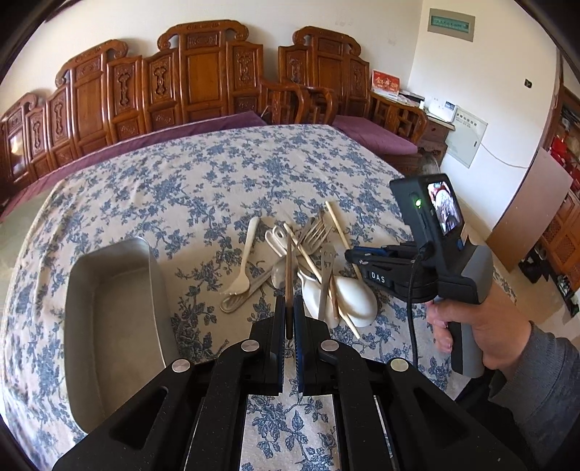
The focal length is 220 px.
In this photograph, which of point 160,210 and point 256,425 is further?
point 160,210

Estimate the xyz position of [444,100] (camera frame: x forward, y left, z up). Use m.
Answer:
(1.163, -1.230, 1.160)

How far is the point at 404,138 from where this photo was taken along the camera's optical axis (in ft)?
3.817

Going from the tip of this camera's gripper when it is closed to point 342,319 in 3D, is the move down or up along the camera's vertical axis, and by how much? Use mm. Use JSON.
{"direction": "down", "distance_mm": 48}

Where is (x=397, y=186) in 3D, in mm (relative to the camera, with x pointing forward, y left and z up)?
(162, -87, 49)

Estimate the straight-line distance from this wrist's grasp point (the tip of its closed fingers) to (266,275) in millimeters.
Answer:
137

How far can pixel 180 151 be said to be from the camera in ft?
1.622

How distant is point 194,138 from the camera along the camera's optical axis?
21.90 inches

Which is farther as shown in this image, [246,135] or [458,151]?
[458,151]

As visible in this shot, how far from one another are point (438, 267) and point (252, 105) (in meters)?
1.322

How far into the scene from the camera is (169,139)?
835mm

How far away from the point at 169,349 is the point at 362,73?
1811 millimetres

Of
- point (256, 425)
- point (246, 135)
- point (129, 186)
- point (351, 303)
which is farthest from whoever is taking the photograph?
point (246, 135)

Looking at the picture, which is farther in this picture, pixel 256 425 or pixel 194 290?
pixel 194 290

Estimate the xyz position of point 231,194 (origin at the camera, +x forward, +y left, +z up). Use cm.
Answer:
(37.4, 10.2, 9.2)

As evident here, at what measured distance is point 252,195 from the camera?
37.7cm

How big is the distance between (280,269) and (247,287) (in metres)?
0.047

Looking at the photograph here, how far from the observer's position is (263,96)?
1.069 metres

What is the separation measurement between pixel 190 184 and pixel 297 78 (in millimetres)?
1196

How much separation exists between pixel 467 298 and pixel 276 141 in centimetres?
56.8

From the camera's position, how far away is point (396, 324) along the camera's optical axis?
9.21 inches

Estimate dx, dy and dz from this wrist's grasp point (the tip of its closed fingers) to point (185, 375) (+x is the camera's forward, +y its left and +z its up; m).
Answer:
(-0.071, 0.035, -0.008)

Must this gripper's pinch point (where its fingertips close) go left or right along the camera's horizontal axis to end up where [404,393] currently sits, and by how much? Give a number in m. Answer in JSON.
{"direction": "right", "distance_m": 0.035}

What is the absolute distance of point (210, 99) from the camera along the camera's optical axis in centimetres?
99.2

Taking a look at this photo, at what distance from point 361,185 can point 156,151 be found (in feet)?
1.775

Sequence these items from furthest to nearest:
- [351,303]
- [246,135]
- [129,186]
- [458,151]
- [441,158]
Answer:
[441,158] → [458,151] → [246,135] → [129,186] → [351,303]

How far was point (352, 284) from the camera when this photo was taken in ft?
0.790
